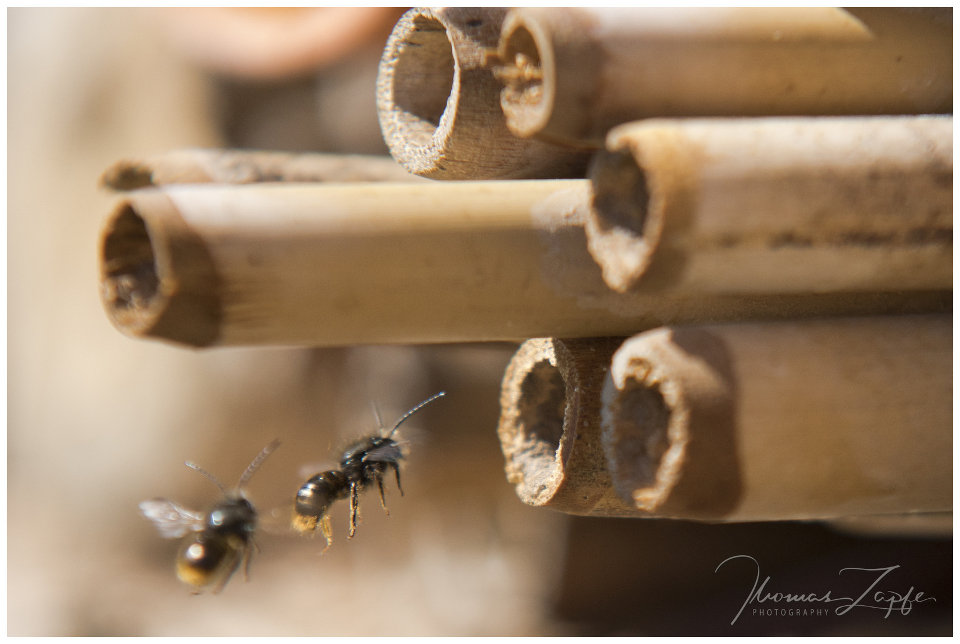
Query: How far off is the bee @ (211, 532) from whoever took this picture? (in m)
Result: Approximately 0.098 metres.
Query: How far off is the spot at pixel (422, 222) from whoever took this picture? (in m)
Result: Approximately 0.068 metres.
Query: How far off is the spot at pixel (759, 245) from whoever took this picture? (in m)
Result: Approximately 0.064 metres.
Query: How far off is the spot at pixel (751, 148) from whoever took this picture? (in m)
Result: Approximately 0.063 metres.
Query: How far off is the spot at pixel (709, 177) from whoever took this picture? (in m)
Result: Approximately 0.062 metres.
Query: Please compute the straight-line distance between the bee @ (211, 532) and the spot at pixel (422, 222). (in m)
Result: Approximately 0.044 metres.
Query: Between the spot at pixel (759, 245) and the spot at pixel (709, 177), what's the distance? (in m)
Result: Approximately 0.005 metres.
